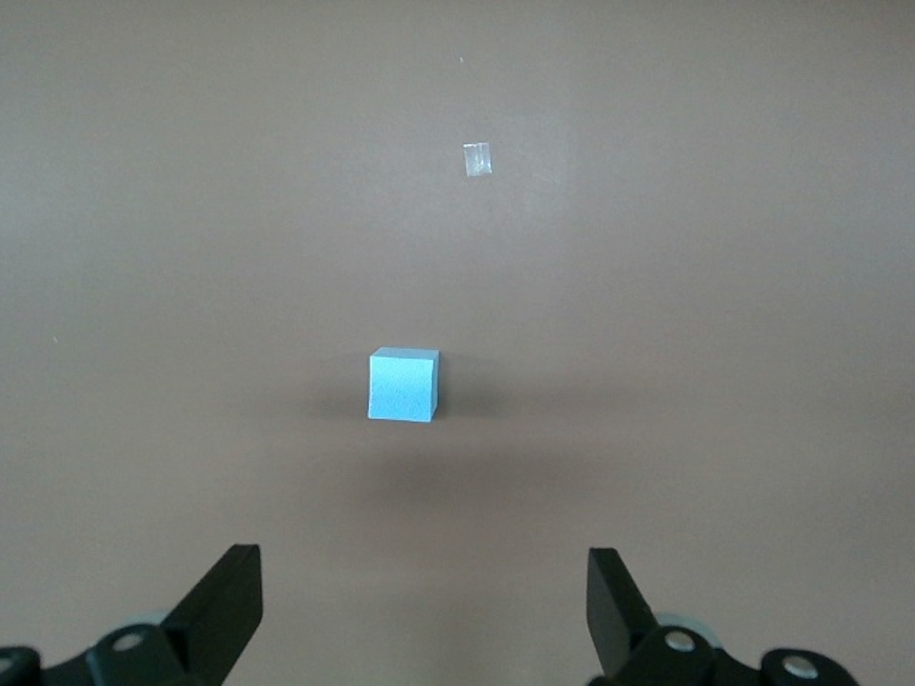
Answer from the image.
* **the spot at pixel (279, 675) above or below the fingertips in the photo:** below
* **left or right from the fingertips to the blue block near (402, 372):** left
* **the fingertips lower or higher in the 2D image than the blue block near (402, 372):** lower
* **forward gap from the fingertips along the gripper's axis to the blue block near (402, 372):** 0.351 m
